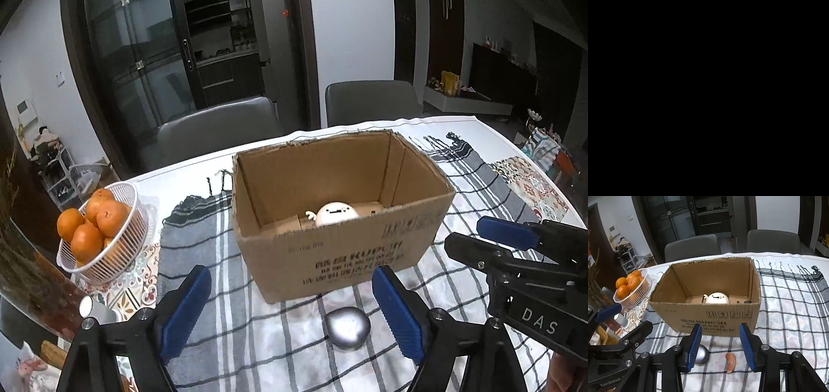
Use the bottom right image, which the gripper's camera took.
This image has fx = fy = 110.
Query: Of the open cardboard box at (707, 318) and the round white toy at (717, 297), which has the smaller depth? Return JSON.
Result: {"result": "open cardboard box"}
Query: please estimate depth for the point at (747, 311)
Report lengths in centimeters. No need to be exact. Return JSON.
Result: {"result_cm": 17}
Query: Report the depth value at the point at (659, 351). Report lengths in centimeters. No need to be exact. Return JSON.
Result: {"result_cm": 28}
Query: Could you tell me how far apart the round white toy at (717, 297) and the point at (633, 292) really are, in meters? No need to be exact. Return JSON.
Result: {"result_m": 0.38}
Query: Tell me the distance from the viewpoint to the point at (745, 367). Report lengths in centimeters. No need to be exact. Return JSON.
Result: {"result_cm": 21}
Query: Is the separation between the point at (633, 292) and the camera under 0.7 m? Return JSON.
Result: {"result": true}
